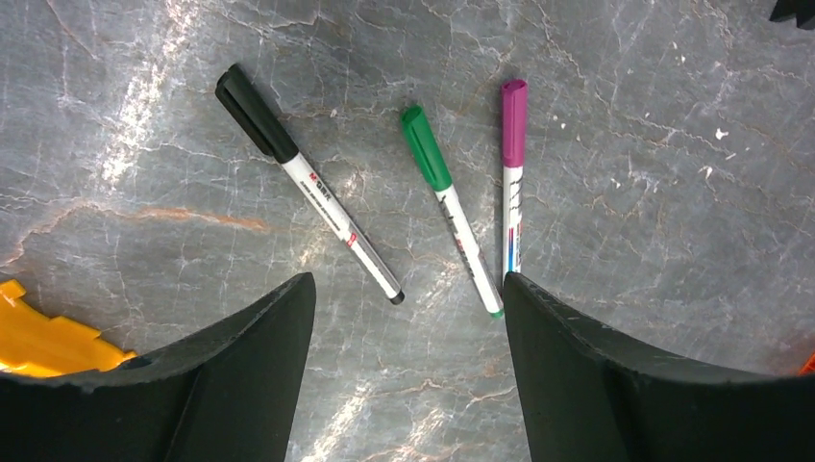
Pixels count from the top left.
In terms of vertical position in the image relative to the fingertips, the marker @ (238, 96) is further up.
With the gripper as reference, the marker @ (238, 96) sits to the left.
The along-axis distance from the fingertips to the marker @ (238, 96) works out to 63mm.
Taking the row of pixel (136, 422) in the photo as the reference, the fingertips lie above it.
